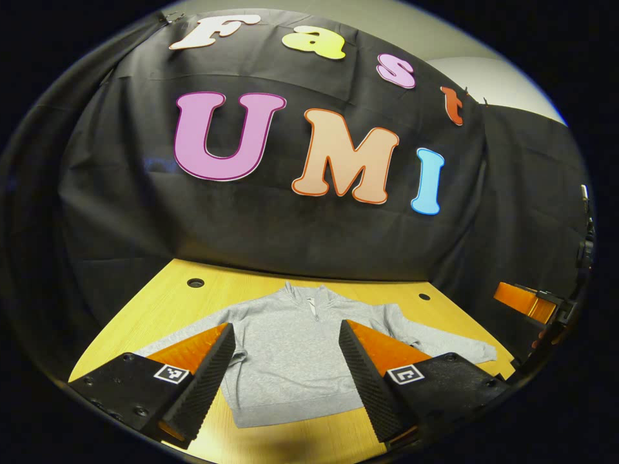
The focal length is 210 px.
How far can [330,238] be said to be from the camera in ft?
2.157

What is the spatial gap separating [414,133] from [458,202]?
37.7 cm

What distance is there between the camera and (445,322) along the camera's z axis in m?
0.506

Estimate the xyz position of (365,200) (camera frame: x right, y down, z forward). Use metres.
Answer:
(0.178, -0.112, 0.633)

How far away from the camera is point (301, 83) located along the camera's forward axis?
0.459 metres

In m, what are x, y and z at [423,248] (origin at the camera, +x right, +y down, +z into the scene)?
(0.461, 0.071, 0.736)

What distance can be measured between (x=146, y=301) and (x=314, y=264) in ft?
1.725

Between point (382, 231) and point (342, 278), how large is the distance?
238 mm

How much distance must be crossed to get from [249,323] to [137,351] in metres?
0.271

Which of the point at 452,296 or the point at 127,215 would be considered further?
the point at 452,296

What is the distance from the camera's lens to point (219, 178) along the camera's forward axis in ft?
1.728

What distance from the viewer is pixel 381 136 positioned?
0.562 m

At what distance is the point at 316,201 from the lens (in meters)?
0.607

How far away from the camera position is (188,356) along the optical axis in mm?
79

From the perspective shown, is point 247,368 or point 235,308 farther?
point 235,308

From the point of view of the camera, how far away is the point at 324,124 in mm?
520

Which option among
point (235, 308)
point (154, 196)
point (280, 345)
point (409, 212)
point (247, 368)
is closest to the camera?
point (247, 368)
